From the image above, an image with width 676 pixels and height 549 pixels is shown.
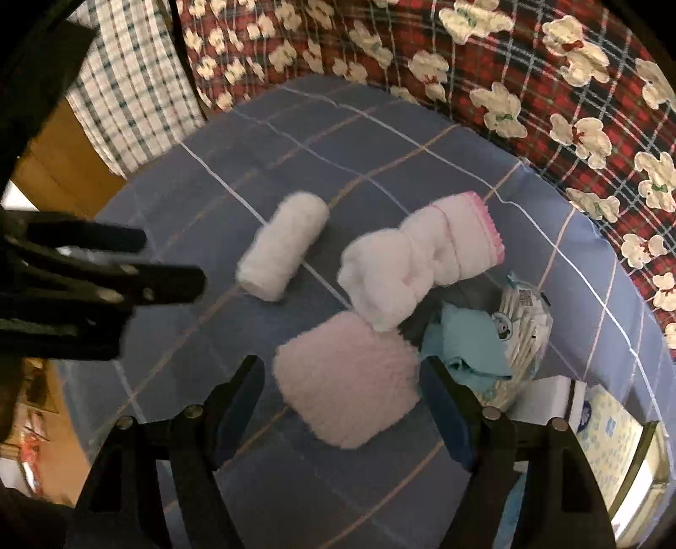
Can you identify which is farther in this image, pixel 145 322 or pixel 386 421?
pixel 145 322

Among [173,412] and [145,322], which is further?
[145,322]

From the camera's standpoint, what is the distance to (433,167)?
0.226m

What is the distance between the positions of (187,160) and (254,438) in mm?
309

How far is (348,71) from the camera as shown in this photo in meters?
0.311

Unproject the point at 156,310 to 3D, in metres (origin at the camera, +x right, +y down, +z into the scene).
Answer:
(-0.154, 0.017, 0.177)

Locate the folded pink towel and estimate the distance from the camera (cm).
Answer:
(349, 380), 12.8 cm

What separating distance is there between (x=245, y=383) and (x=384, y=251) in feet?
0.301

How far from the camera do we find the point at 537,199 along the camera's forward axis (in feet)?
0.688

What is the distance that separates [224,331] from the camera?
17.0 cm

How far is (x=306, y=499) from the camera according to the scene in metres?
0.125

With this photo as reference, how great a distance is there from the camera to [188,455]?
0.167 feet

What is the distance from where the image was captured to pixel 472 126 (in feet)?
0.812

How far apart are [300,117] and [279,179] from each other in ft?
0.404

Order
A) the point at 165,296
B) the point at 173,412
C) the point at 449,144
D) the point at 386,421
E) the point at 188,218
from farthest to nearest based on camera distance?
the point at 449,144 > the point at 188,218 > the point at 173,412 > the point at 386,421 > the point at 165,296

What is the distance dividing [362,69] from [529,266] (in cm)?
36.2

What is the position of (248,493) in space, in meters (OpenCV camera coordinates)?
(-0.062, 0.136, 0.125)

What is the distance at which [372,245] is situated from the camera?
13.4cm
